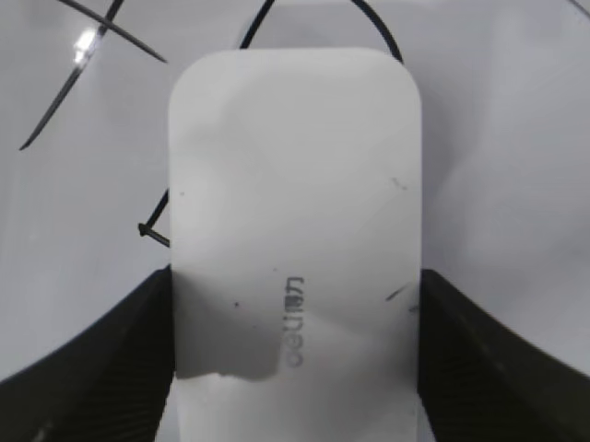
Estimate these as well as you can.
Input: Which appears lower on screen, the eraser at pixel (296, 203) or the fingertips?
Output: In the shot, the fingertips appear lower than the eraser at pixel (296, 203).
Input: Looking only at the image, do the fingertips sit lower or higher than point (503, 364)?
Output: In the image, the fingertips appear higher than point (503, 364).
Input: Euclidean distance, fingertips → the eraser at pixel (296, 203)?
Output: The fingertips are 3 cm from the eraser at pixel (296, 203).
